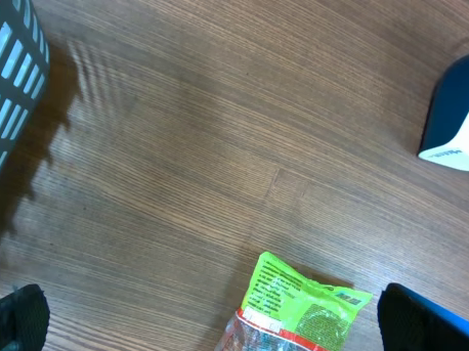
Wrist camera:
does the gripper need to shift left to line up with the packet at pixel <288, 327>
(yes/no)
no

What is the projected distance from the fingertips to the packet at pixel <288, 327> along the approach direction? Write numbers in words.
one hundred sixty-eight millimetres

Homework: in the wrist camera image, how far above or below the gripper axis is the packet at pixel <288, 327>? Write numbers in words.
two hundred six millimetres down

